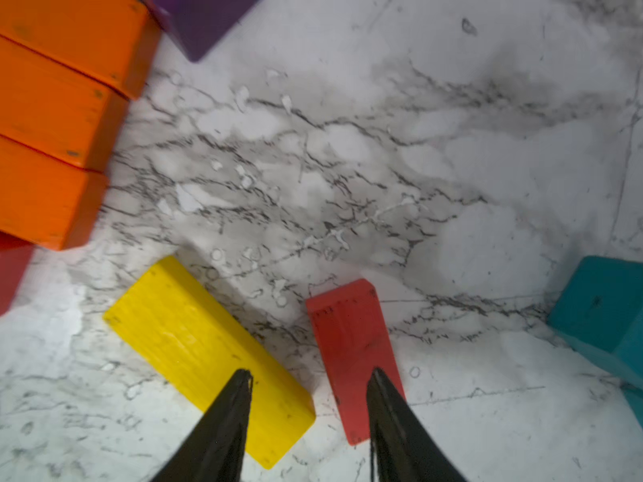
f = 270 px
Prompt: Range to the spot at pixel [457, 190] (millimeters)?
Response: Roughly 131 mm from the viewpoint.

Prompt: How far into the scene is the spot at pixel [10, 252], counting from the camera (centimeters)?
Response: Depth: 9.4 cm.

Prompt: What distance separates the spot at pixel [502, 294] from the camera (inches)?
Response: 5.5 in from the camera.

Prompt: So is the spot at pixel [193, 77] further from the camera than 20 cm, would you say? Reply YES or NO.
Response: NO

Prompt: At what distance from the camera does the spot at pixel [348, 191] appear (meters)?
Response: It's 0.123 m away.

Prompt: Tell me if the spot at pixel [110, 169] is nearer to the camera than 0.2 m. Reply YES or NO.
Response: YES

